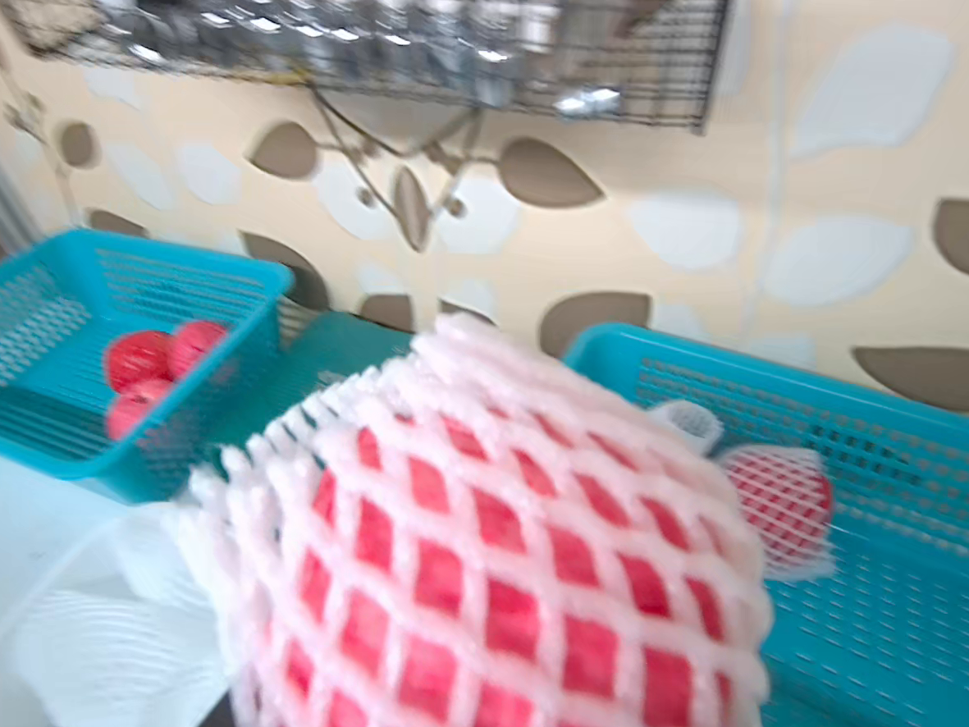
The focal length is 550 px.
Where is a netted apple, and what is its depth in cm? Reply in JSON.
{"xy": [477, 610], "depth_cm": 6.3}
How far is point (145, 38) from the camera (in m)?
0.291
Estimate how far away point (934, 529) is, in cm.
38.9
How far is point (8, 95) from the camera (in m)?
0.604
